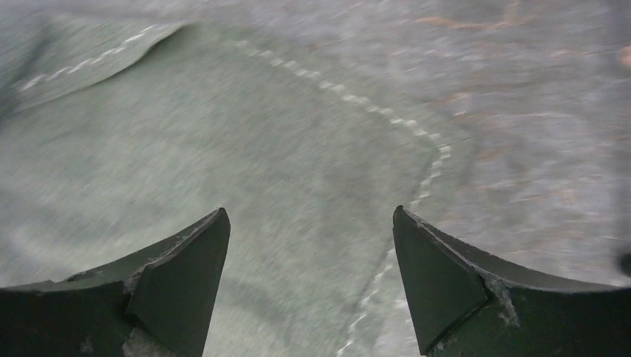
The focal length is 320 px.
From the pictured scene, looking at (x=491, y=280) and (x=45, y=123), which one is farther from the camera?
(x=45, y=123)

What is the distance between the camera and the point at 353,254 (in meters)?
0.267

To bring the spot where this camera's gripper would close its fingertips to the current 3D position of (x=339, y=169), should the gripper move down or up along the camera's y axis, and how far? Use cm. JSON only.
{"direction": "up", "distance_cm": 2.6}

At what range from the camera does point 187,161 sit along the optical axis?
27.3 cm

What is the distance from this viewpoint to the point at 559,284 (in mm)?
67

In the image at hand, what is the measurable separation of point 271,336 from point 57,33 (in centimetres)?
32.2

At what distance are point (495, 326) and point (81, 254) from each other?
12.29 inches

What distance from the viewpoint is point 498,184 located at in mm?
270

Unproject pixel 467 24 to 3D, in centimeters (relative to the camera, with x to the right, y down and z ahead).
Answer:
(13.4, -13.6, 27.8)

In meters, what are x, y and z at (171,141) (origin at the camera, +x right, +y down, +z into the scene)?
(-0.122, -0.033, 0.275)

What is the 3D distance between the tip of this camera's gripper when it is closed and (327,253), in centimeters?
12.7

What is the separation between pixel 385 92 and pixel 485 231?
0.474 feet

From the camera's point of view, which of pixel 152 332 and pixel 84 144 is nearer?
pixel 152 332

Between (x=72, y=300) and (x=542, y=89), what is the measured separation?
0.339m

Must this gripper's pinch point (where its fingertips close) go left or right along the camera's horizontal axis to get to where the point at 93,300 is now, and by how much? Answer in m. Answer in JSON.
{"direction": "left", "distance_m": 0.039}

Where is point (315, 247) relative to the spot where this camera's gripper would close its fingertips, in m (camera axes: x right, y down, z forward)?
(0.003, 0.040, 0.119)

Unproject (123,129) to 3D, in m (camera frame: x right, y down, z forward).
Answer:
(-0.165, -0.043, 0.276)

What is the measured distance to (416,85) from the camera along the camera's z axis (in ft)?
0.904

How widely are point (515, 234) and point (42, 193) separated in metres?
0.403

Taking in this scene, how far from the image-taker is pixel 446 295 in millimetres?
91

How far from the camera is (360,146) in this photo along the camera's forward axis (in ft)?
0.895

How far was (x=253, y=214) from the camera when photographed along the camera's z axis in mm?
270

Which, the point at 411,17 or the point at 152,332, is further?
the point at 411,17

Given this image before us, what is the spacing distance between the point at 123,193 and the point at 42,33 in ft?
0.526

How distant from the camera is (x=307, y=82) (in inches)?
10.89
